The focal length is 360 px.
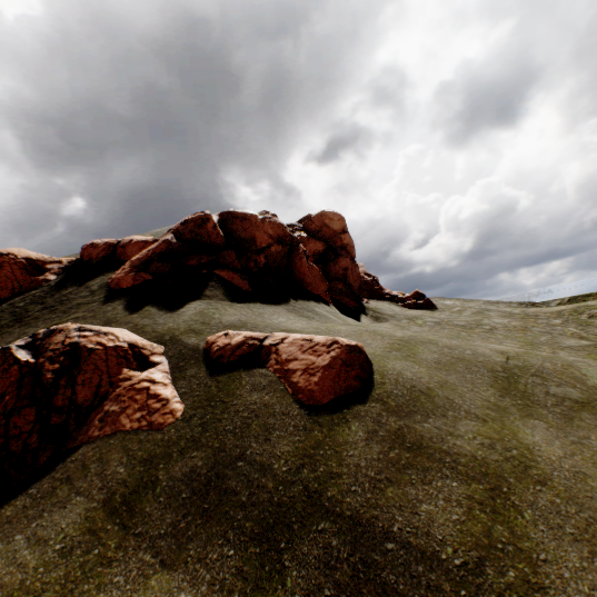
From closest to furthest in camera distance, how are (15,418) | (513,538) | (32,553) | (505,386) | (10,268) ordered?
(513,538) → (32,553) → (15,418) → (505,386) → (10,268)

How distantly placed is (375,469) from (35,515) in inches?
268

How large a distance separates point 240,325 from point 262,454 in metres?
5.97

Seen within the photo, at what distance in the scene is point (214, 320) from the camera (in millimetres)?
12942

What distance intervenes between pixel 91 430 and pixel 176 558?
4.27 meters

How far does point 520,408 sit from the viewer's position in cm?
971

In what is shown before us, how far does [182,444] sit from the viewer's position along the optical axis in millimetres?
7909

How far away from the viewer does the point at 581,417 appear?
984cm

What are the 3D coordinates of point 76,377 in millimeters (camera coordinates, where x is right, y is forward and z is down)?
(-6006, 9468, 2155)

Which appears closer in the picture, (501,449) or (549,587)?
(549,587)

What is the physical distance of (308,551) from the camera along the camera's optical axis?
5553 millimetres

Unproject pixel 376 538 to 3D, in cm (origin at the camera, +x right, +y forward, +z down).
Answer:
(128, 561, 394)

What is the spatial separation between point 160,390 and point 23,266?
50.9 ft

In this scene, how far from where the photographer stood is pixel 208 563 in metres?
5.68

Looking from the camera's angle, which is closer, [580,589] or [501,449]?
[580,589]

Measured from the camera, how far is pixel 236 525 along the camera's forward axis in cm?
614

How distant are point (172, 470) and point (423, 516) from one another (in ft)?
16.4

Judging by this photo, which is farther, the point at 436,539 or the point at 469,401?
the point at 469,401

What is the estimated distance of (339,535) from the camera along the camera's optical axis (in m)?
5.71

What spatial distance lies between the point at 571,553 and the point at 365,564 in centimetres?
335

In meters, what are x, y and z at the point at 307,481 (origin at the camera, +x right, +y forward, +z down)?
(0.17, 6.62, 3.53)

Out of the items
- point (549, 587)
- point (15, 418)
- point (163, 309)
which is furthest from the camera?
point (163, 309)

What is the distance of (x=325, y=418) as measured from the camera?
811cm
